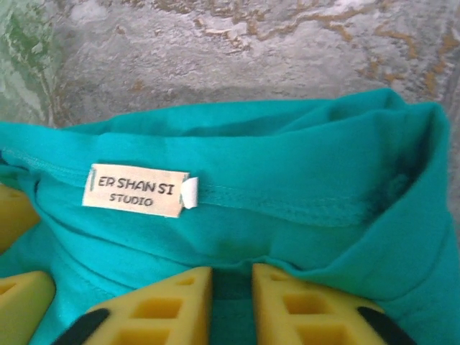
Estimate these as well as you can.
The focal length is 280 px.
Side of the gripper the label seen at [138, 190] is on (as seen in the image): left
For the t-shirt seen at [325, 190] to get to the label seen at [138, 190], it must be dragged across the image to the left.
